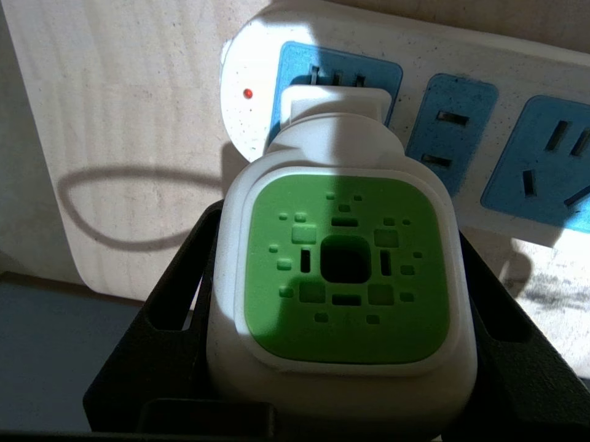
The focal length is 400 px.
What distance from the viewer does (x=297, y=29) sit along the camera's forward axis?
0.407 feet

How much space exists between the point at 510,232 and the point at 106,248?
17.9cm

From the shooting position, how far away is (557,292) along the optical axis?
0.522 feet

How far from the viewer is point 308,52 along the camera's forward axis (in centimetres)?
12.8

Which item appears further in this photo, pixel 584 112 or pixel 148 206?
pixel 148 206

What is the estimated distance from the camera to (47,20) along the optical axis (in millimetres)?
155

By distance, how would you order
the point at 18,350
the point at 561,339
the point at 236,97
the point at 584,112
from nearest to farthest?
the point at 584,112, the point at 236,97, the point at 561,339, the point at 18,350

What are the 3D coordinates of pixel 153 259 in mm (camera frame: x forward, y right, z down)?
(198, -69, 19)

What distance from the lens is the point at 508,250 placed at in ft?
0.496

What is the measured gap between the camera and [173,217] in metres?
0.184

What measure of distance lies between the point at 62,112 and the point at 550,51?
180 millimetres

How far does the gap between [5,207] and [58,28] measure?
1444 millimetres

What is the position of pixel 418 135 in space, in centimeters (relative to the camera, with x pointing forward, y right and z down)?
(12.9, 3.9, -2.7)

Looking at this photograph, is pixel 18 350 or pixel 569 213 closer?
pixel 569 213

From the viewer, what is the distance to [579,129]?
0.120 m

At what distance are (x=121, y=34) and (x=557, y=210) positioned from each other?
0.166 meters

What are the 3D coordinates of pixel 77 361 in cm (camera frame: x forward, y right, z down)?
(107.4, -58.6, 37.9)

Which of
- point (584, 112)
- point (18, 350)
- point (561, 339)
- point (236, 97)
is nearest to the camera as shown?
point (584, 112)

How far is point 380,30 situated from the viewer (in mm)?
116

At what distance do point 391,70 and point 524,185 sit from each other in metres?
0.056

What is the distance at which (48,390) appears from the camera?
98.9 centimetres

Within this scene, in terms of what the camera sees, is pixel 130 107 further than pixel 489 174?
Yes
